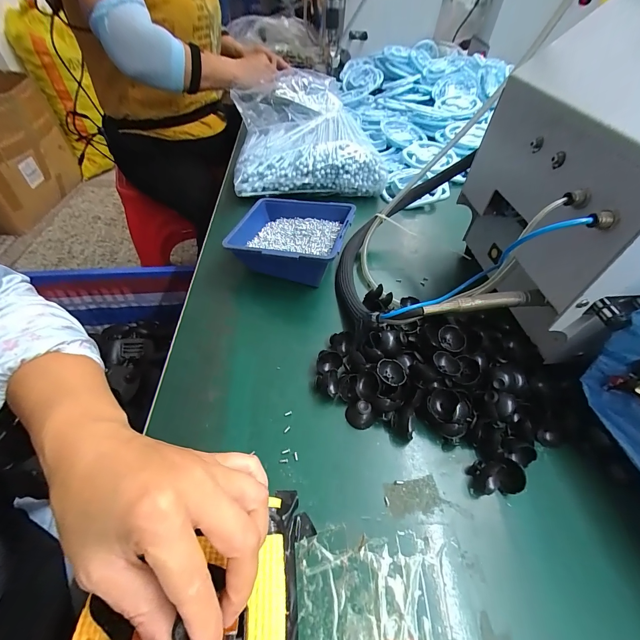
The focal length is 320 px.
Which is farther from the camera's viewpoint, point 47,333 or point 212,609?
point 47,333

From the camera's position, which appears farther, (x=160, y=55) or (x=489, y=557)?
(x=160, y=55)

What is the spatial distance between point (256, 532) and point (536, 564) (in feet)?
0.708

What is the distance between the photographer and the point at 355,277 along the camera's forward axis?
42.8 centimetres

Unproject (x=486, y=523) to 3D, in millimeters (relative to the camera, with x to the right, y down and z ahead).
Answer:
(130, 158, 247)

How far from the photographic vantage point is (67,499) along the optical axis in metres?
0.160

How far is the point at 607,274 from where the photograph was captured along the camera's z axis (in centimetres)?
23.4

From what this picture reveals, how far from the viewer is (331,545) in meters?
0.231

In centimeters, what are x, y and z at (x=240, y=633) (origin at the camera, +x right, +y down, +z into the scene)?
(-4.3, 17.0, 17.2)

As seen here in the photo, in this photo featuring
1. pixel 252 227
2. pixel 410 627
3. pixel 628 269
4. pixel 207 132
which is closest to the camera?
pixel 410 627

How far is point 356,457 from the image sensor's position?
0.273 metres

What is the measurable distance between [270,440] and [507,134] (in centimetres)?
37.2

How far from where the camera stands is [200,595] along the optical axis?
14.7cm

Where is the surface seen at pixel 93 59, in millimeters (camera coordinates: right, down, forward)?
(-556, -640, 780)

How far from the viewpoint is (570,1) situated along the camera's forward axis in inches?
11.31

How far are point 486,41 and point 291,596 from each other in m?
1.681

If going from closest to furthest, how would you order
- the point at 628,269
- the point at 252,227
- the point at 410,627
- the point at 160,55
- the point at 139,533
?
the point at 139,533 < the point at 410,627 < the point at 628,269 < the point at 252,227 < the point at 160,55

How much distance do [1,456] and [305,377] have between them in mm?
240

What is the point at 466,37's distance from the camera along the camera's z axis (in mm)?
1347

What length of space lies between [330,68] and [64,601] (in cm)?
103.0

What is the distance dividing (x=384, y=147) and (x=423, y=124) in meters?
0.164

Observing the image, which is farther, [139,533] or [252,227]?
[252,227]

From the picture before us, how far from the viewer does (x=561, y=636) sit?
0.684 ft
